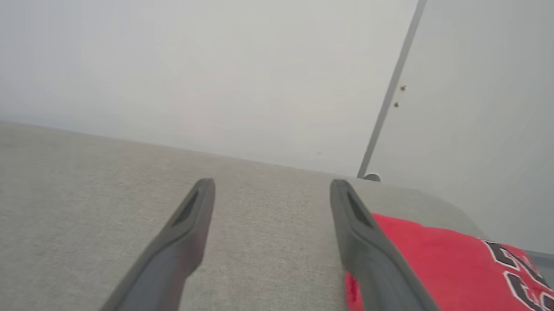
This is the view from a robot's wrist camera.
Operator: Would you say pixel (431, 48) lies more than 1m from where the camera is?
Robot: no
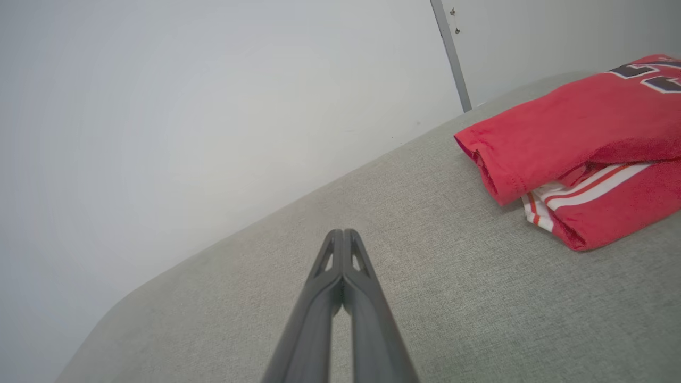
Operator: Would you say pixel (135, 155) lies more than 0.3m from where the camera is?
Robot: yes
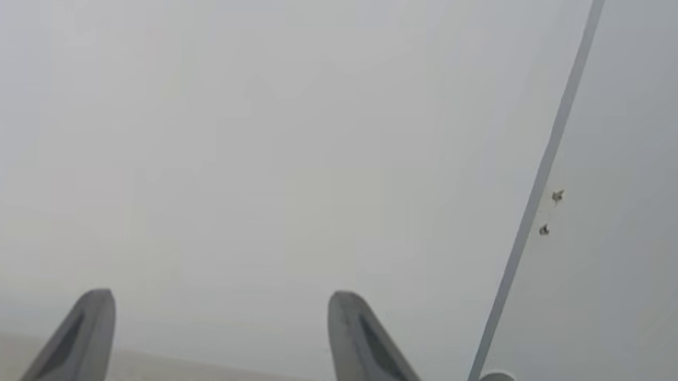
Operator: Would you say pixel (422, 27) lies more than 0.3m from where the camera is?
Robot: yes
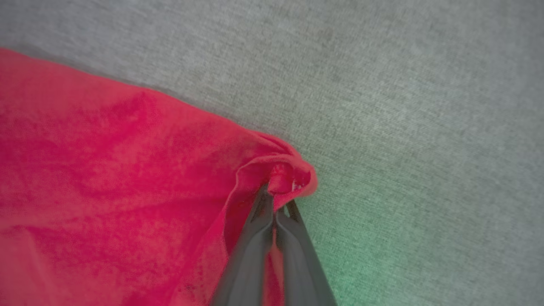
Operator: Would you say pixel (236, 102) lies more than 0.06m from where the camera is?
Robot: yes
